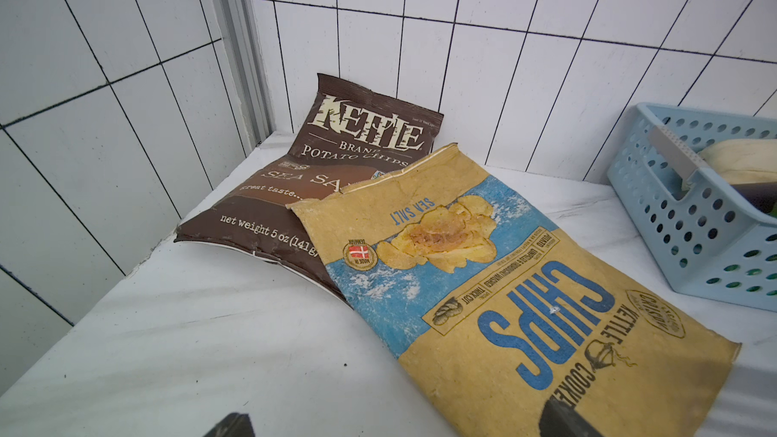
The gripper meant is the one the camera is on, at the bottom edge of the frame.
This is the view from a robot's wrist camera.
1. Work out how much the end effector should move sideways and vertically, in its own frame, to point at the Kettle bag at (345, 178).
To line the gripper up with the Kettle bag at (345, 178) in its own frame, it should move 0.032 metres left and 0.026 metres up.
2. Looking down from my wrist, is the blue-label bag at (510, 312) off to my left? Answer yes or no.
No.
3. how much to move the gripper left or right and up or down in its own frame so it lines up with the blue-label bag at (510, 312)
Move the gripper 0.089 metres right and 0.031 metres down.
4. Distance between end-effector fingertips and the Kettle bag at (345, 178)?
Close to 0.227 metres.
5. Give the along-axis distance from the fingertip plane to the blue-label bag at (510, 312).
0.098 metres or so.
